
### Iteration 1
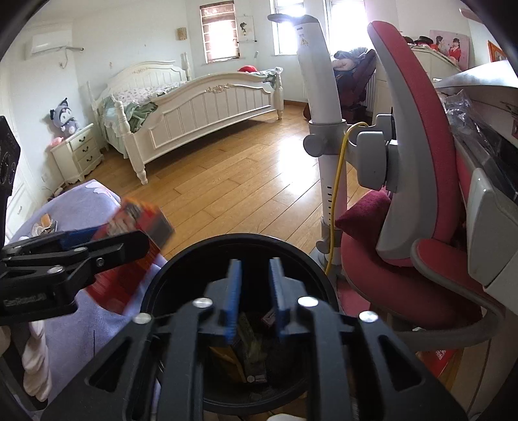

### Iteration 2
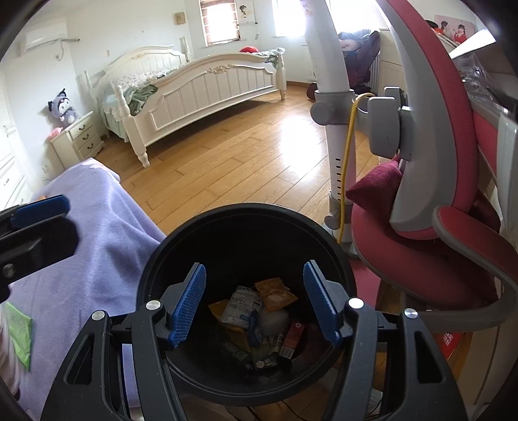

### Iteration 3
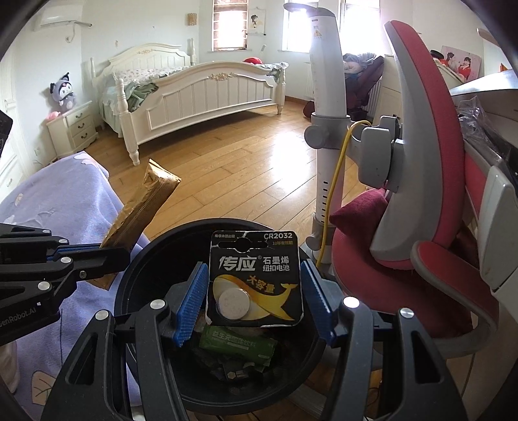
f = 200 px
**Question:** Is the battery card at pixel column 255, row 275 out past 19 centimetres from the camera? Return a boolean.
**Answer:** False

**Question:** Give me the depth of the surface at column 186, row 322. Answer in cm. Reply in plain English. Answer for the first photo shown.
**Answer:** Its depth is about 6.7 centimetres.

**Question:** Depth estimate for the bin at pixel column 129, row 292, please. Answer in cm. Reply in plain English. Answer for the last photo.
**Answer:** Approximately 22.0 centimetres.

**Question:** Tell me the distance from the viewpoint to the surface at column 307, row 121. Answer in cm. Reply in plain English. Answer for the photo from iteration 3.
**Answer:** 221.9 centimetres from the camera.

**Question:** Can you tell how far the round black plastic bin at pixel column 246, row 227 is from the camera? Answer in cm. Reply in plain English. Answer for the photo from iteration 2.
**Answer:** Looks like 32.6 centimetres.

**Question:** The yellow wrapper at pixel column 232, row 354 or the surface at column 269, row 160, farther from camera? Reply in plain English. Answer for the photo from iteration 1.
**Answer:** The surface at column 269, row 160, it's more distant.

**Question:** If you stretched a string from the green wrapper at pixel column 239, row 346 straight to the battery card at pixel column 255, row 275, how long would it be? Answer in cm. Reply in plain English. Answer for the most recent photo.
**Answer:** Just about 31.7 centimetres.

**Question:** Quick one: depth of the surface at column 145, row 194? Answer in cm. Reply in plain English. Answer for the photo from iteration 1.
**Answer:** Depth: 133.3 centimetres.

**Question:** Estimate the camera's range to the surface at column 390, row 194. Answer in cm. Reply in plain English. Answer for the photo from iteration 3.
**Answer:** Estimated at 37.8 centimetres.

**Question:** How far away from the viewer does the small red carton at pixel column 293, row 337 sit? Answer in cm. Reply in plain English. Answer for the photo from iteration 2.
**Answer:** I'd estimate 37.7 centimetres.

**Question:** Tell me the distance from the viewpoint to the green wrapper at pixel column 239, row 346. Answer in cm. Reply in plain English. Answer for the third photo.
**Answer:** 34.3 centimetres.

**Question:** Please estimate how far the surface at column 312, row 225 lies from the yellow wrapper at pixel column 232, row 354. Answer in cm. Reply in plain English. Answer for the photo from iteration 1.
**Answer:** Close to 72.6 centimetres.

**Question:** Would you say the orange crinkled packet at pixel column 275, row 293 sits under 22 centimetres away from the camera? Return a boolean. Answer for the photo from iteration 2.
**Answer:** False

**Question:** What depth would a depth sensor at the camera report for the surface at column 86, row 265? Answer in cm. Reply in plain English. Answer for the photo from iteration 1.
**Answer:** About 7.7 centimetres from the camera.

